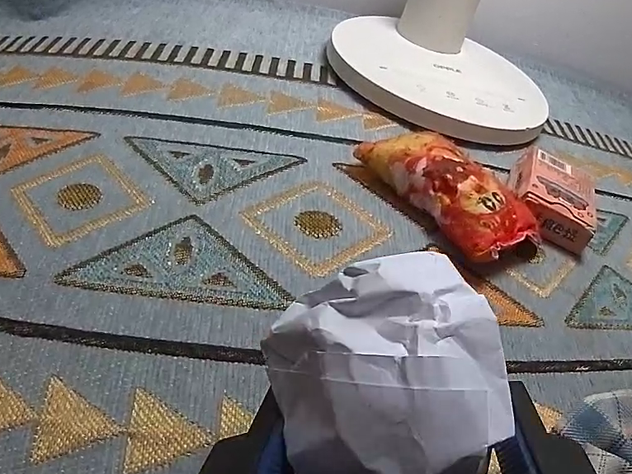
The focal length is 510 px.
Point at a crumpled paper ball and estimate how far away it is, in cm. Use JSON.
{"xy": [389, 388], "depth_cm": 8.8}
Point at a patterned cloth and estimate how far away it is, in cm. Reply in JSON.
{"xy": [68, 225], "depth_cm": 16.1}
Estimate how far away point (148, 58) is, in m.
0.256
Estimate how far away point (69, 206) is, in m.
0.167
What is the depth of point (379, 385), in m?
0.089
